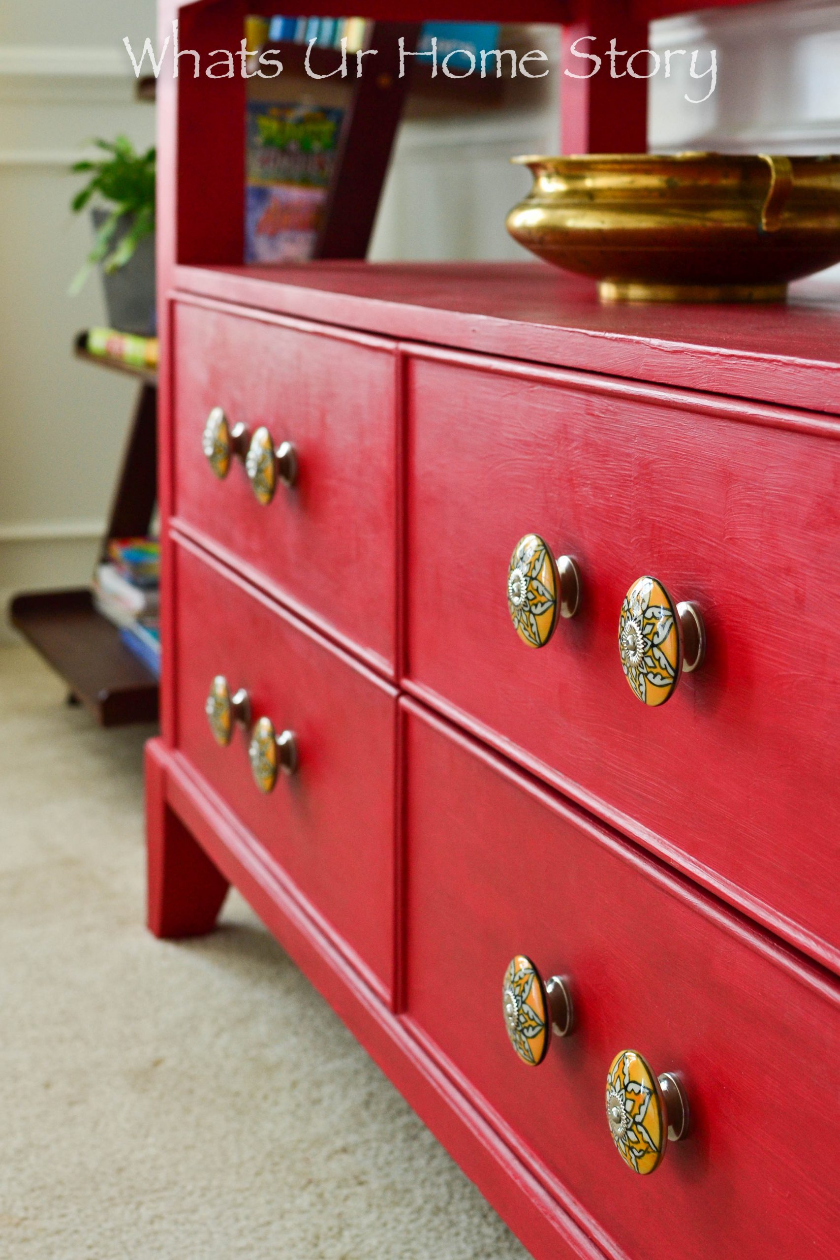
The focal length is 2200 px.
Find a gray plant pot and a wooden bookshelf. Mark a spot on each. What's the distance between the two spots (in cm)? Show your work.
Gray plant pot: pixel (130, 284), depth ~ 220.7 cm
Wooden bookshelf: pixel (75, 608), depth ~ 237.0 cm
Gap across the image ~ 33.3 cm
Depth gap = 237.0 - 220.7 = 16.3 cm
Distance = sqrt(gap across the image**2 + depth gap**2) = sqrt(33.3**2 + 16.3**2) = 37.1 cm
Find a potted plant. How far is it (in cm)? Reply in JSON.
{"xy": [121, 232], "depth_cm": 218.8}
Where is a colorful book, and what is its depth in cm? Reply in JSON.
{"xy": [287, 178], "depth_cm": 201.8}
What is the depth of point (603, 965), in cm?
123.2
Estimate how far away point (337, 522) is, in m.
1.428
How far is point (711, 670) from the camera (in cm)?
116.0
